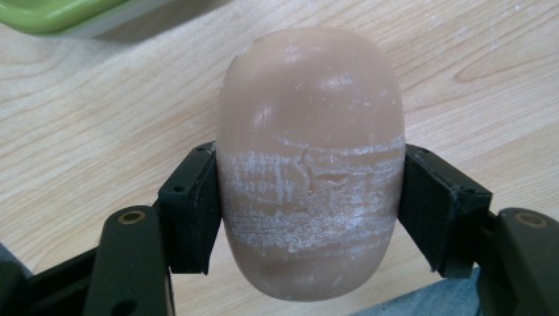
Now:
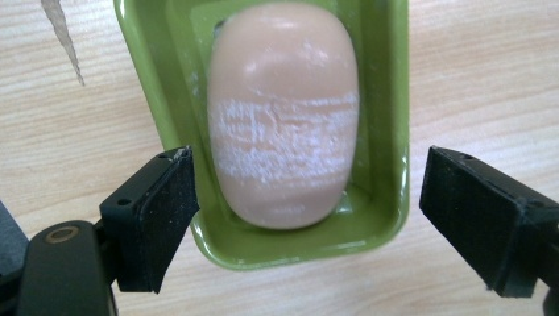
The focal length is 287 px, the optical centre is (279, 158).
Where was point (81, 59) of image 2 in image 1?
out of view
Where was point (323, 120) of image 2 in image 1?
moved
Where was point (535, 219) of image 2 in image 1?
on the gripper
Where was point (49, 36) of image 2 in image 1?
out of view
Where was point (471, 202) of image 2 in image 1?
on the gripper
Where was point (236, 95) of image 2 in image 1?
moved
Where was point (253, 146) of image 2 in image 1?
moved
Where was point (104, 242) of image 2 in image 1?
on the gripper
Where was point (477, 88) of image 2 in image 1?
out of view
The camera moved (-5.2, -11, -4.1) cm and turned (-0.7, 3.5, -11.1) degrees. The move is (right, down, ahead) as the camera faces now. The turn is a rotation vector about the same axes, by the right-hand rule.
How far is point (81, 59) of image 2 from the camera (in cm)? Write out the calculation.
Match in image 1: out of view, so can't triangulate
Depth ~ 12.8 cm
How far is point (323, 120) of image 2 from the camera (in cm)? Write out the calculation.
Match in image 1: it moved, so can't triangulate
Depth ~ 10.6 cm
